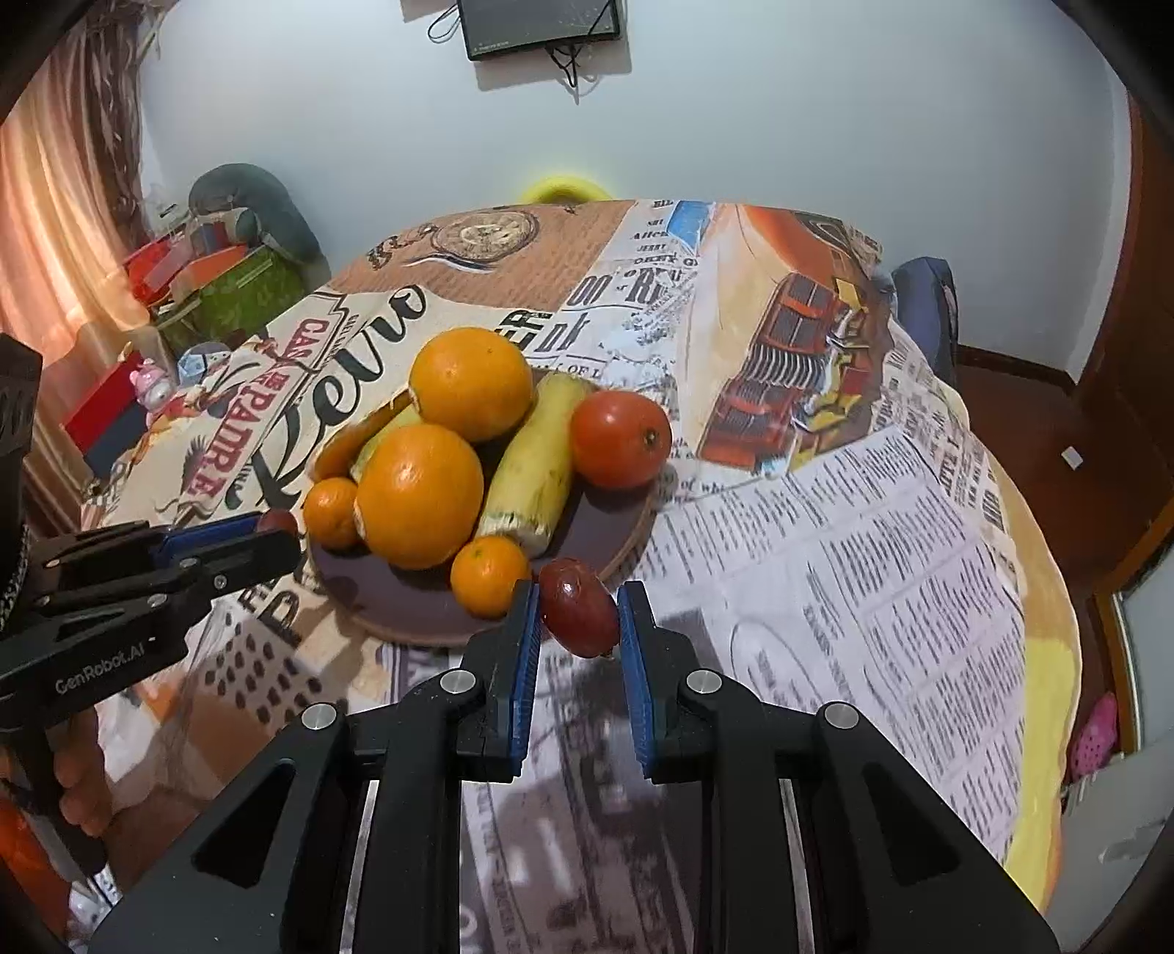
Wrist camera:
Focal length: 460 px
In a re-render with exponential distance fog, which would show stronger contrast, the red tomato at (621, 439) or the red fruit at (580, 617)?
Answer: The red fruit
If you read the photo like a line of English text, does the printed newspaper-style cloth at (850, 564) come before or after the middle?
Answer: After
